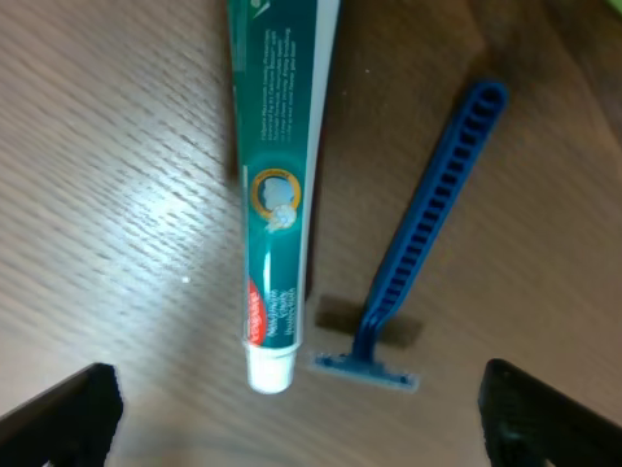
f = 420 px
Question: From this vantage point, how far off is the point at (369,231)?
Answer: Close to 0.150 metres.

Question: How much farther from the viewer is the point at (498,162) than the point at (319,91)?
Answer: 0.026 metres farther.

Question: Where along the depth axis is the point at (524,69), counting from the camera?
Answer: Looks like 0.129 metres.

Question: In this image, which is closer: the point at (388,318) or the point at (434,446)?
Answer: The point at (388,318) is the nearer one.

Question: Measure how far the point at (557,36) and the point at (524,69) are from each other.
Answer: Around 0.012 metres, point to point.

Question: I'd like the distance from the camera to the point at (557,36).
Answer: I'd estimate 0.125 metres.

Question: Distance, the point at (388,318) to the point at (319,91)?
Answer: I get 0.090 metres.

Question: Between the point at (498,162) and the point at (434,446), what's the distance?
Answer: ~0.139 metres

